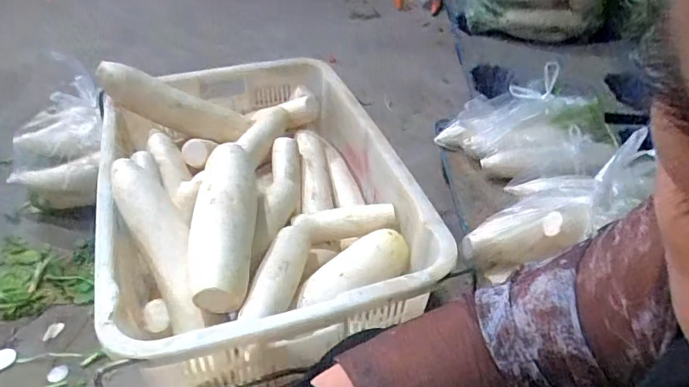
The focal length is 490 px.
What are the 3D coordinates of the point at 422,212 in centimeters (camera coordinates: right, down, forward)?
(11.0, 2.7, 70.2)

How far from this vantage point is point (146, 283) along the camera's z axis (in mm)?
807

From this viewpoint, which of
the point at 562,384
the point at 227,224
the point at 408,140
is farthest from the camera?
the point at 408,140

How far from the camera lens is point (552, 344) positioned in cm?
33.4

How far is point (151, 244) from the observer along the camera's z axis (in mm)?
663

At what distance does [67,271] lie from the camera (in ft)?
3.248

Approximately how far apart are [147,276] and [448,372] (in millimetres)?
603

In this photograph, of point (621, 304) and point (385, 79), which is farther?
point (385, 79)

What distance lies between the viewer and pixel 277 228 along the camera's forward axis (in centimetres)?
78.5

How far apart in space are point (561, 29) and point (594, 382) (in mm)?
1388

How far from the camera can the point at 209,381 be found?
61.6 centimetres

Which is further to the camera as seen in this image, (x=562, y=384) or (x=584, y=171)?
(x=584, y=171)

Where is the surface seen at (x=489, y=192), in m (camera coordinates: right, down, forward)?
(0.314, -0.001, 1.081)

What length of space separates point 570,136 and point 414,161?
0.451 m

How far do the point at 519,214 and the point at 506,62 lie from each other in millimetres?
805

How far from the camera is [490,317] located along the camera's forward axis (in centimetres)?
38.3

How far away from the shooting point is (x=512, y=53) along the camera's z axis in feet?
4.747

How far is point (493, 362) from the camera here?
14.69 inches

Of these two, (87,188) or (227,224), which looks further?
(87,188)

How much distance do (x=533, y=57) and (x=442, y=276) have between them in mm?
1075

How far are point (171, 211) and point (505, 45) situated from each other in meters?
1.154

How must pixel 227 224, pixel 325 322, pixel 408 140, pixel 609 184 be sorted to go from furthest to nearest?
pixel 408 140 → pixel 609 184 → pixel 227 224 → pixel 325 322

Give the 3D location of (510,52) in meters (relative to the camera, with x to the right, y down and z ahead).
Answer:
(0.479, -0.409, 1.445)
